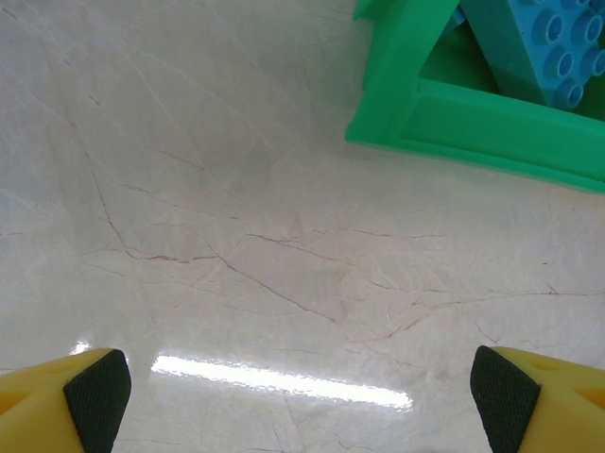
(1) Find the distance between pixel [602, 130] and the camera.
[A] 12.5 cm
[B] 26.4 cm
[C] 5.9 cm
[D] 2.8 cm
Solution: A
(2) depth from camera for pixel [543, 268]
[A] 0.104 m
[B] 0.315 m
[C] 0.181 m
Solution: C
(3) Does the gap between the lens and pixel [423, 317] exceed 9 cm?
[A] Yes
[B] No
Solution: A
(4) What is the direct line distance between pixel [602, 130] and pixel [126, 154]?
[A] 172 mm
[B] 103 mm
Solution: A
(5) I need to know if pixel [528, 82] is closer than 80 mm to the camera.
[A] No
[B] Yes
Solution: A
